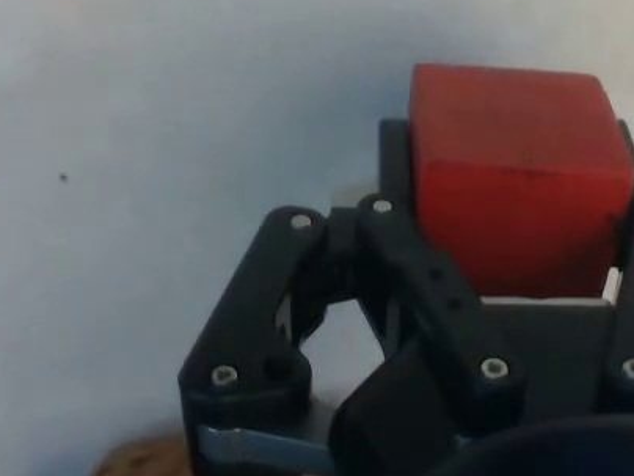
<question>distance from camera to the spot at 151,62? Tell me briefly.</question>
<answer>Roughly 33.7 centimeters from the viewpoint.</answer>
<question>What is the depth value of the spot at 0,118? Answer in a sentence.</question>
<answer>It's about 35.6 centimeters away.</answer>
<question>Give me the direct distance from the spot at 0,118 to the spot at 58,398. Tell me briefly.</question>
<answer>About 14.8 centimeters apart.</answer>
<question>What distance separates the spot at 29,76 from the spot at 35,63? Answer in a sentence.</question>
<answer>I'd say 0.6 centimeters.</answer>
<question>Of the spot at 58,398 and the spot at 35,63, is the latter farther from the camera?</question>
<answer>No</answer>
<question>Give the depth of the spot at 132,84 relative to the camera. Tell me briefly.</question>
<answer>Roughly 34.4 centimeters.</answer>
<question>What distance separates the spot at 151,62 from the spot at 168,112? Tell me briefly.</question>
<answer>approx 2.0 centimeters</answer>
